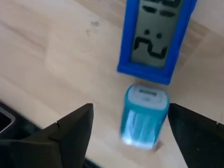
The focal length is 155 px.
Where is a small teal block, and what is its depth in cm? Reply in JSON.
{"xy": [145, 117], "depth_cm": 9.9}
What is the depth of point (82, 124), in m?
0.08
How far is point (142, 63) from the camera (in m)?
0.10
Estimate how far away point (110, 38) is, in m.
0.11
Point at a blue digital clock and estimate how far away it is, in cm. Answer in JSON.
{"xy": [157, 31], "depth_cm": 8.8}
